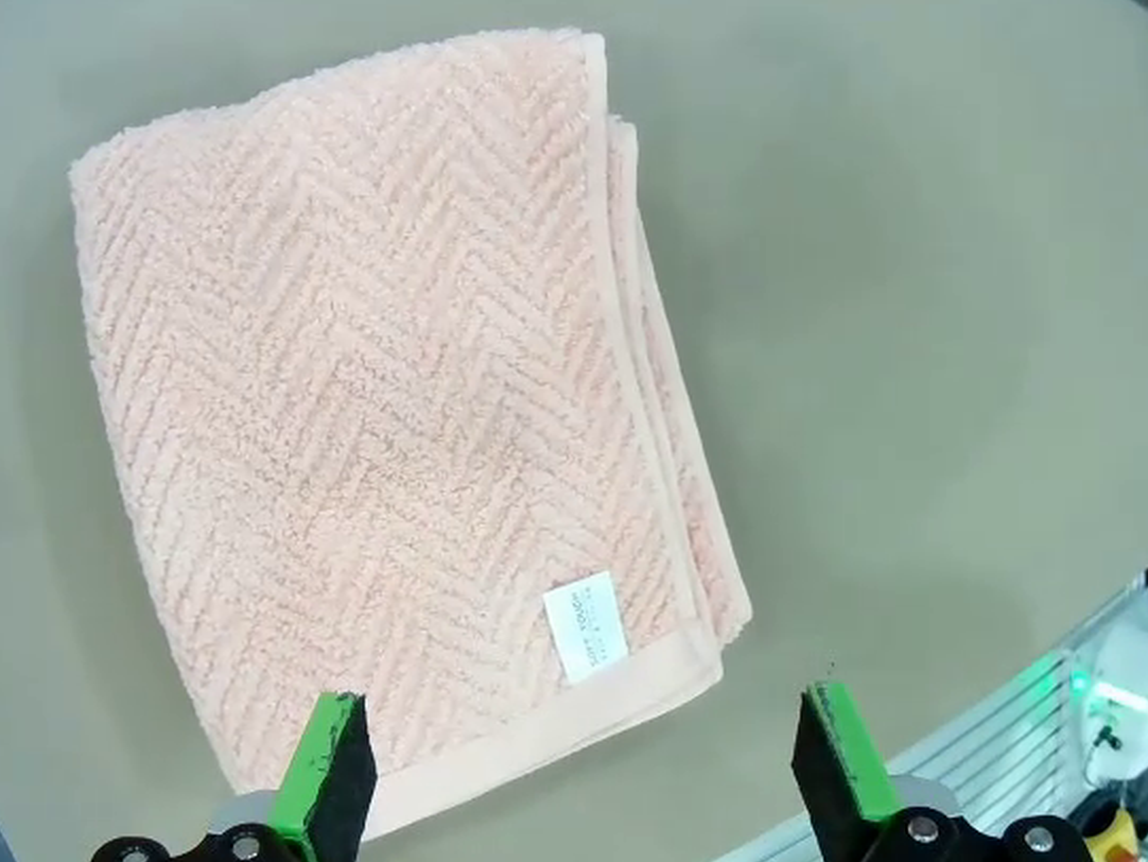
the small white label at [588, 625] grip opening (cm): 3
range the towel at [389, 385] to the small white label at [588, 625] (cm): 11
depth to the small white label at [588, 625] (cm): 28
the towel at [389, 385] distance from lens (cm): 24
